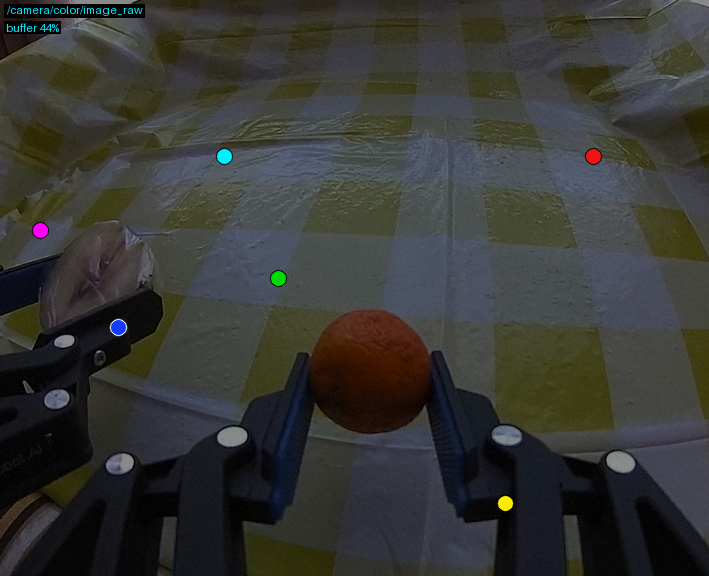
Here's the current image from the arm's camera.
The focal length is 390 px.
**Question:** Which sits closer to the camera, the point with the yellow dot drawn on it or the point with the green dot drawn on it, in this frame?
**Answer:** The point with the yellow dot drawn on it.

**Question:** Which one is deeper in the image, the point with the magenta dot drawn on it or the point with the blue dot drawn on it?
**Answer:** The point with the magenta dot drawn on it.

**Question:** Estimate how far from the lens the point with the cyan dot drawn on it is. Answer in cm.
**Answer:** 31.7 cm.

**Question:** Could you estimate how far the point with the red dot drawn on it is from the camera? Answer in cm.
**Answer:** 26.7 cm.

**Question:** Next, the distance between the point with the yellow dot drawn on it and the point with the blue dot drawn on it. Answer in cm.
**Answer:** 12.2 cm.

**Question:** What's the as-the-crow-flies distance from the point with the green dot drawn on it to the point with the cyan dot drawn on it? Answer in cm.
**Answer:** 17.0 cm.

